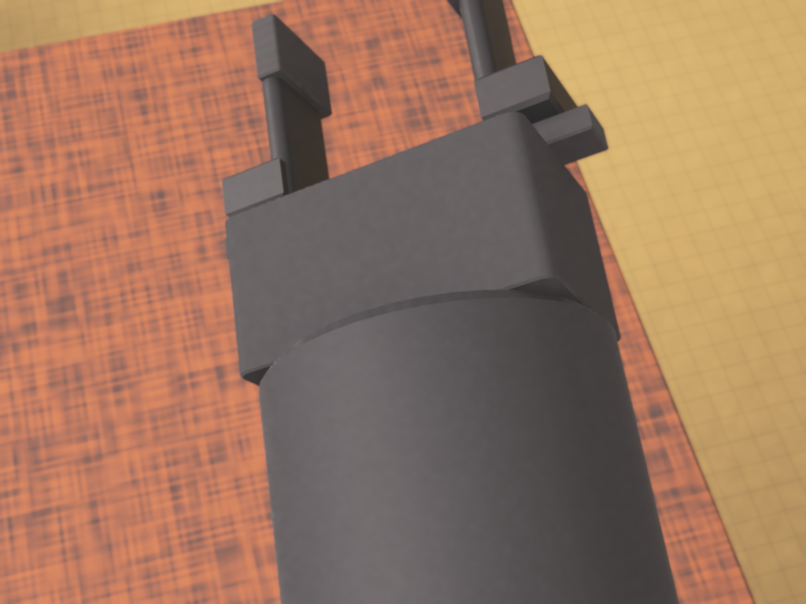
Between point (x=599, y=71) and point (x=595, y=255), the nearer to the camera turns out to be point (x=595, y=255).
The camera sees point (x=684, y=591) at a depth of 48.2 centimetres.
Between point (x=578, y=194) and point (x=730, y=322), the nearer to the camera turns out to be point (x=578, y=194).
